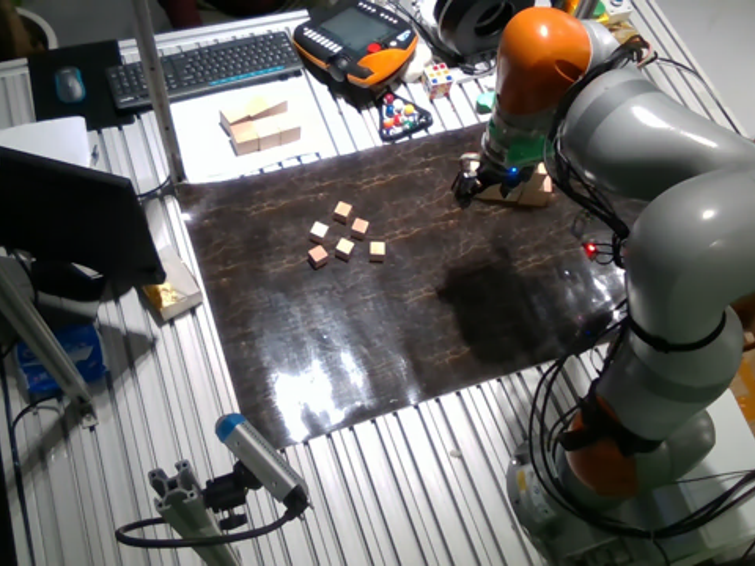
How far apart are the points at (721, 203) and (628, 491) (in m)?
0.436
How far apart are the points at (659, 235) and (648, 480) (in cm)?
39.0
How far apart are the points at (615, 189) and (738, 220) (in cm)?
18.8
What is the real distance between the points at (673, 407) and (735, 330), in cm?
12.3
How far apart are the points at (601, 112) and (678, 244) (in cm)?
22.3
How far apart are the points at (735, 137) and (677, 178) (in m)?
0.073
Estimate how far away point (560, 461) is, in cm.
100.4
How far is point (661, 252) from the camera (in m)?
0.716
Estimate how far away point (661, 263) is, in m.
0.717
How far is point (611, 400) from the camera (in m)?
0.926
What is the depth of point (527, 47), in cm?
95.5
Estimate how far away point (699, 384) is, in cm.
83.5
